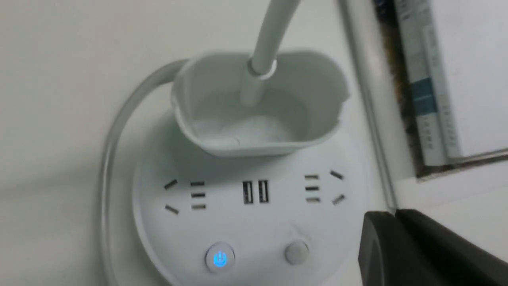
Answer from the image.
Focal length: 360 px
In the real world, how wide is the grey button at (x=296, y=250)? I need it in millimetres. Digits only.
13
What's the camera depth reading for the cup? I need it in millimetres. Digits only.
197
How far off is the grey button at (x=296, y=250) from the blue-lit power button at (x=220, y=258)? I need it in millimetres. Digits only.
42
